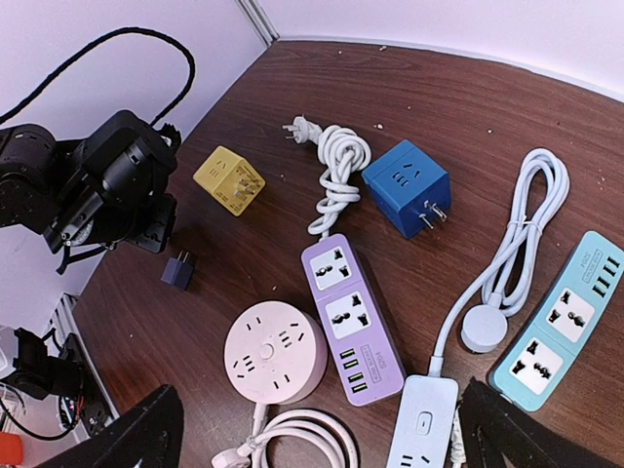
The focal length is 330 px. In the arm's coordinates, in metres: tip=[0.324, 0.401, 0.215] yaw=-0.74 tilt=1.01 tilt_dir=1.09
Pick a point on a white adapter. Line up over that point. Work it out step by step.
White adapter: at (276, 346)
Spot straight below the gripper: (406, 405)
Gap right in the picture ≈ -0.113 m
Gap up in the picture ≈ 0.060 m
Picture right, in the arm's axes = (cos(yaw), sin(yaw)) = (cos(-0.74), sin(-0.74)) = (0.738, -0.674)
Picture up, in the arm's axes = (-sin(yaw), cos(yaw)) = (0.674, 0.738)
Move = gap right × picture right + gap up × picture up = -0.113 × (0.738, -0.674) + 0.060 × (0.674, 0.738) = (-0.043, 0.120) m
Goal = tip + move = (0.324, 0.401) + (-0.043, 0.120) = (0.281, 0.521) m
Length of the move = √((-0.043)² + 0.120²) = 0.127 m
Lined up before the move (within 0.02 m)? 0.127 ≥ 0.02, so no
